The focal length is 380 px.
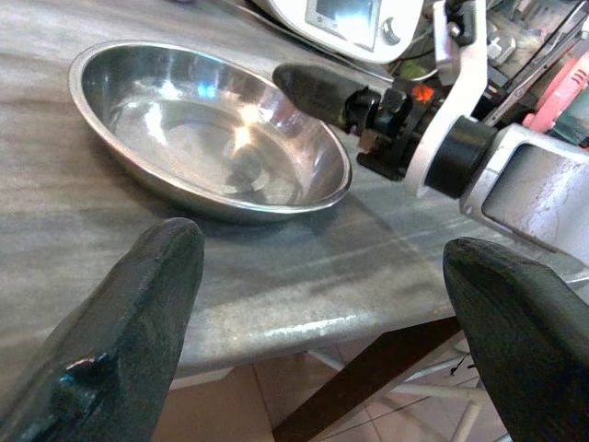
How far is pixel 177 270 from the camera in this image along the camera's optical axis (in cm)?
8.1

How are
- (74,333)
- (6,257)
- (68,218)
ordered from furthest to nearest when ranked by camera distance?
(68,218)
(6,257)
(74,333)

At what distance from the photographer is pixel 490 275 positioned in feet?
0.27

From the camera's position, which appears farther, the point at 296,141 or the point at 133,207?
the point at 296,141

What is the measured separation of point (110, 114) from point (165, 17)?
21.8cm

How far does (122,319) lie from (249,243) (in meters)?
0.14

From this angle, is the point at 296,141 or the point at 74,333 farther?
the point at 296,141

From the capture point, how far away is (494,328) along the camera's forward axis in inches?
3.06

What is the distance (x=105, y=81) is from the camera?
20.2 centimetres

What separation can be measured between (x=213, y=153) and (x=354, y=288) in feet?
0.40

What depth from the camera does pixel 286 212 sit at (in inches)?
7.02

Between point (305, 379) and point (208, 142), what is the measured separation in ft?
2.76

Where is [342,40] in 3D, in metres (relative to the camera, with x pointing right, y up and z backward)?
(0.065, 0.261, -0.537)

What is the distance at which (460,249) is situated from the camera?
0.312 ft

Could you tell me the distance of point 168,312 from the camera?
76 mm

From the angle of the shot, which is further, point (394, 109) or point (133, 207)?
point (394, 109)

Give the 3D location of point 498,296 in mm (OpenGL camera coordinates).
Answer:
(42, -16, -77)

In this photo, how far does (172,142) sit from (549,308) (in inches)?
8.36

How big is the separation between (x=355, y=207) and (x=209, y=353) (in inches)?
6.27

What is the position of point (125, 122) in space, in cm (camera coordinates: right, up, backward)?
(-10.0, 5.7, -21.7)

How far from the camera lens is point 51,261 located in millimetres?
144

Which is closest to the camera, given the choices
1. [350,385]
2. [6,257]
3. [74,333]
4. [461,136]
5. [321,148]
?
[74,333]

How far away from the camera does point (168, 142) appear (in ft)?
0.74
